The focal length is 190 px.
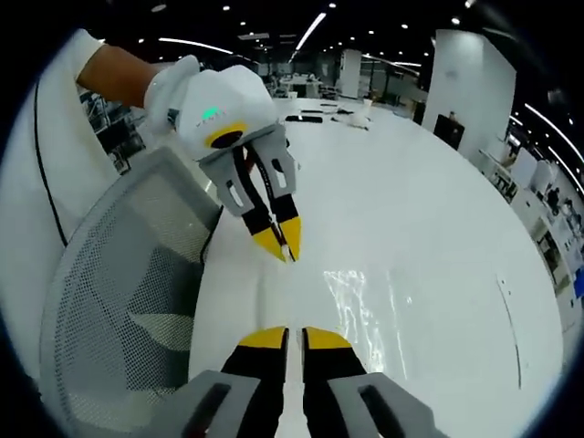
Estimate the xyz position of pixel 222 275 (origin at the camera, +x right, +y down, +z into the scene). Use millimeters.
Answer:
(-99, 59, 254)

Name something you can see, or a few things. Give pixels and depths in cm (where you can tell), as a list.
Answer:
- bag [365, 306]: 22.7 cm
- chair [119, 301]

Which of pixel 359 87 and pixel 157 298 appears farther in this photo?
pixel 359 87

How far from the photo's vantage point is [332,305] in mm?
229

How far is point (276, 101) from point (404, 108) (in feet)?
15.889

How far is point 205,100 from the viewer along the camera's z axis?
0.276 ft

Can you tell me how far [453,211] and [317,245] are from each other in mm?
398

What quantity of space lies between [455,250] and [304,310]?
328 millimetres

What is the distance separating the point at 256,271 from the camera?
0.854 feet

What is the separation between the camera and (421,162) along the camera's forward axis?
541mm

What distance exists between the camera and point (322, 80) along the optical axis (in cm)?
414.1

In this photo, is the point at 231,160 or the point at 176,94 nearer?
the point at 176,94

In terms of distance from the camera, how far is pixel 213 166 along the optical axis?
155mm

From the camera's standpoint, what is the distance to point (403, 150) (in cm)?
60.4

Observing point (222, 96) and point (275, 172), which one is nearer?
point (222, 96)

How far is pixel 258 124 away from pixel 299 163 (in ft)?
1.193

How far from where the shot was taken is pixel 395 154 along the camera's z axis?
1.828 ft

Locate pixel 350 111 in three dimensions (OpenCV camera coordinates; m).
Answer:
(0.338, -0.707, 0.922)
